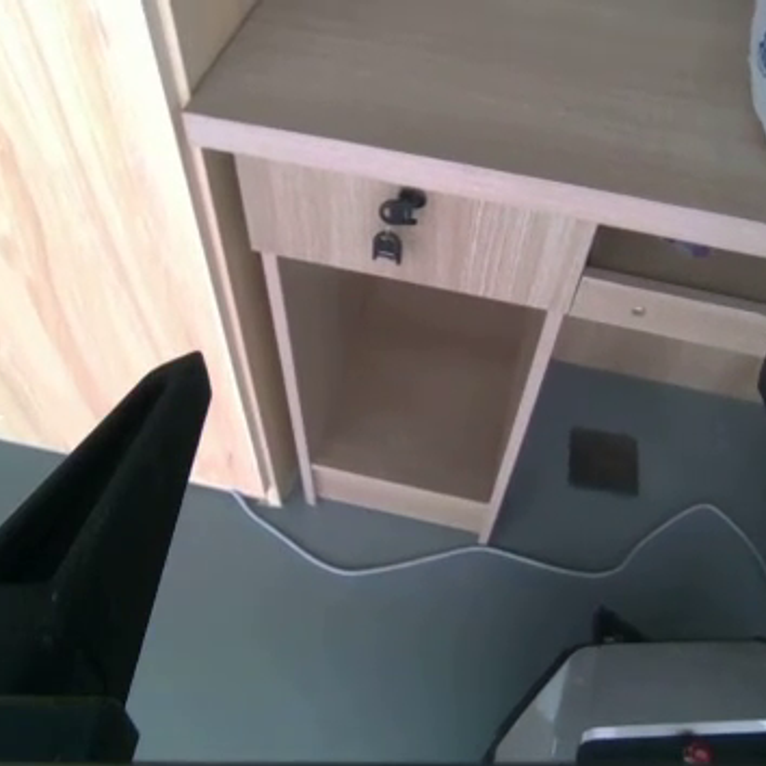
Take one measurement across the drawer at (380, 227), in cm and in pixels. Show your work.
True span: about 27.1 cm
Opposite edges: (246, 201), (581, 268)
Span in the image = sqrt((581 - 246)^2 + (268 - 201)^2) = 342 px
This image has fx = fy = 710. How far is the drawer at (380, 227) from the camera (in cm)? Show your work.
Depth = focal length * true span / span in the image = 710 * 27.1 / 342 = 56.3 cm
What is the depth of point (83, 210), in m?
0.600
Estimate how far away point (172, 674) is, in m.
0.925
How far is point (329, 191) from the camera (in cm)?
53.4
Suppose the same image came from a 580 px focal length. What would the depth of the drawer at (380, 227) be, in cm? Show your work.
Depth = focal length * true span / span in the image = 580 * 27.1 / 342 = 46.0 cm
